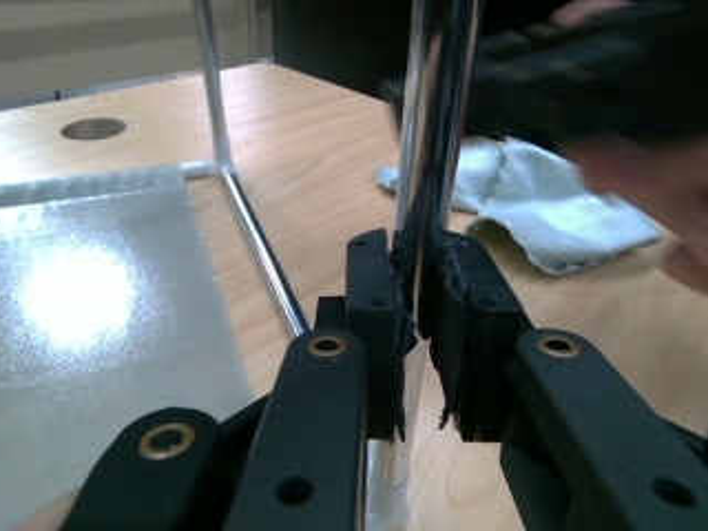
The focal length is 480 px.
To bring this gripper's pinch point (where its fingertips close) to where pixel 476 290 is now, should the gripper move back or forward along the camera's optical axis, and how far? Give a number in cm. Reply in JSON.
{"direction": "back", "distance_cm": 3.0}

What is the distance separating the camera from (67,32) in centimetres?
137.3

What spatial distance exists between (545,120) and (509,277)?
0.424 ft

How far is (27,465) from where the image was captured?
16.4 cm

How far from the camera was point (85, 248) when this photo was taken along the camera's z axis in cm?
26.4

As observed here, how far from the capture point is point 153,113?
43.0 centimetres

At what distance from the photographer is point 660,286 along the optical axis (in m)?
0.265

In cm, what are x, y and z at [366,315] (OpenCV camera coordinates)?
(0.2, 0.8, 7.8)

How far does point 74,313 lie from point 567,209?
0.910 ft

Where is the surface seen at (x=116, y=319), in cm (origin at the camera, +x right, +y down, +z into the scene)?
(-10.9, 2.5, 22.1)

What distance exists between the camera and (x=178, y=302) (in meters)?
0.233

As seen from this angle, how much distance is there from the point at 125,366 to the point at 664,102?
0.698ft

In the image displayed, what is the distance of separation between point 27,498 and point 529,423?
6.44 inches

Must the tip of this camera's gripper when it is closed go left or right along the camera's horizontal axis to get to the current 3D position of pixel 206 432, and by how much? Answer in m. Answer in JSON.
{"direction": "left", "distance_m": 0.030}

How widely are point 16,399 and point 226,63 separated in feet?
5.861

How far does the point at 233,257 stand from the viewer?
26.3 centimetres

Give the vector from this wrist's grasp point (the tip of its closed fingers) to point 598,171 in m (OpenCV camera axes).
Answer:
(0.066, -0.032, 0.039)

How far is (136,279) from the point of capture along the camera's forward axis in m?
0.244

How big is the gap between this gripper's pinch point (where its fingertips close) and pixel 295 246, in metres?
0.170

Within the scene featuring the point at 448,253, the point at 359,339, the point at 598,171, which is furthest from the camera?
the point at 598,171

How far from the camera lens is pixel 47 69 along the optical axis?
4.489 feet

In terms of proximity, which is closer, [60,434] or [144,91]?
[60,434]

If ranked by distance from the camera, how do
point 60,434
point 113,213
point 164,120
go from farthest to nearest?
1. point 164,120
2. point 113,213
3. point 60,434

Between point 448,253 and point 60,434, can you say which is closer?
point 448,253

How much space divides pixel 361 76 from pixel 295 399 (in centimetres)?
143.7

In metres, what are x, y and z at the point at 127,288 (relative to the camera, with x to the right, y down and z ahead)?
(-0.112, 0.011, 0.239)

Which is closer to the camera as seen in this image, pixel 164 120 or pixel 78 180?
pixel 78 180
